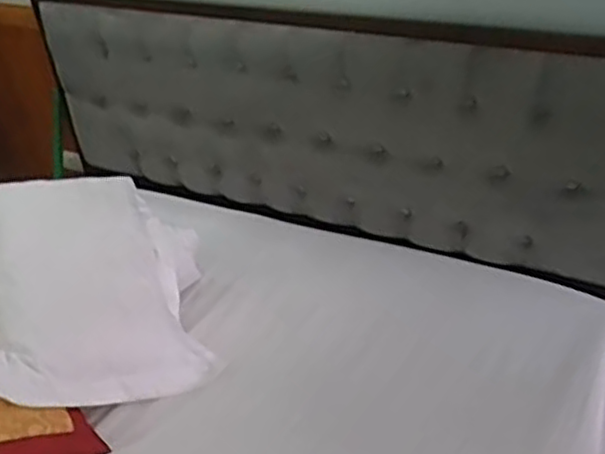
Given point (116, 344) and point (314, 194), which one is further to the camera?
point (314, 194)

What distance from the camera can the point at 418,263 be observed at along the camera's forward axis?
173.1 centimetres

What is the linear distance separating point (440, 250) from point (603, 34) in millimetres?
675

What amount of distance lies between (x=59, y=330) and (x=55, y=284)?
0.322 feet

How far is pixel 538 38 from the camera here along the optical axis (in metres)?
1.197

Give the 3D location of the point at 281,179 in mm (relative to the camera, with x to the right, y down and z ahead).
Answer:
(-55, -125, 1851)

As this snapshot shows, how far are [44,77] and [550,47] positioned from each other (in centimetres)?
162.8

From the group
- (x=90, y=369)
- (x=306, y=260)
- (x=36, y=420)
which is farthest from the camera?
(x=306, y=260)

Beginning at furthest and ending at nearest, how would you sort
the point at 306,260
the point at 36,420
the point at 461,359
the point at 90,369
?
the point at 306,260, the point at 461,359, the point at 90,369, the point at 36,420

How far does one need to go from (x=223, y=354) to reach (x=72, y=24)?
1.006 meters

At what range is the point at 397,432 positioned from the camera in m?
1.732

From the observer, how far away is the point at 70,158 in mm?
2345

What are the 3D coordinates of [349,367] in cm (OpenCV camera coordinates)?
(12.3, 36.6, 181.2)

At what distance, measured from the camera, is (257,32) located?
1625 mm

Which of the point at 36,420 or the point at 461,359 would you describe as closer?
the point at 36,420

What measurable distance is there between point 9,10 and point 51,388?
1.268 meters

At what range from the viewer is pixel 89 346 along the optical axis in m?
1.406

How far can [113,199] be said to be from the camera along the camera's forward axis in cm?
160.7

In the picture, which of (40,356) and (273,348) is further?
(273,348)

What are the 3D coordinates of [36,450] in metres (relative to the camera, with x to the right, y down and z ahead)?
(-0.459, 0.386, 1.212)

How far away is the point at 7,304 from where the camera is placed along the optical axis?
138.7 centimetres

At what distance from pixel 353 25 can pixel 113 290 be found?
0.744 metres

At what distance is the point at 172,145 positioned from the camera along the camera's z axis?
6.521 feet
